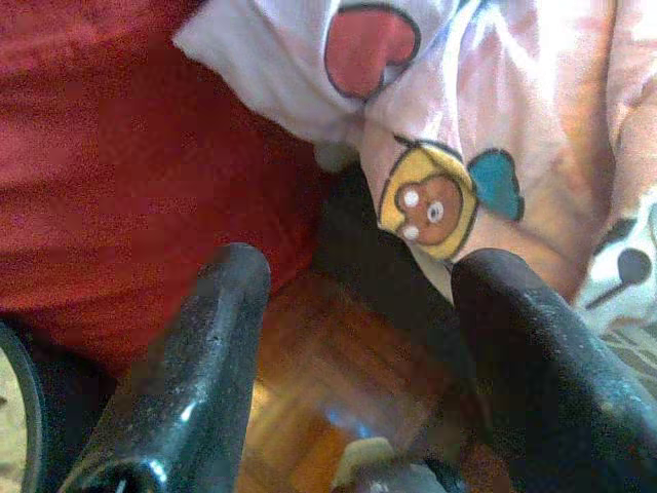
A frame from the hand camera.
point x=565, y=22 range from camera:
226 millimetres
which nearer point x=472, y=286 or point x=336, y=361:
point x=472, y=286
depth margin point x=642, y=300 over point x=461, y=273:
77 millimetres
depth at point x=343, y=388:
569 millimetres
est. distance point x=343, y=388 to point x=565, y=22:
483 millimetres
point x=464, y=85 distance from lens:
233 millimetres
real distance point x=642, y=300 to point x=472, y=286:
135 millimetres
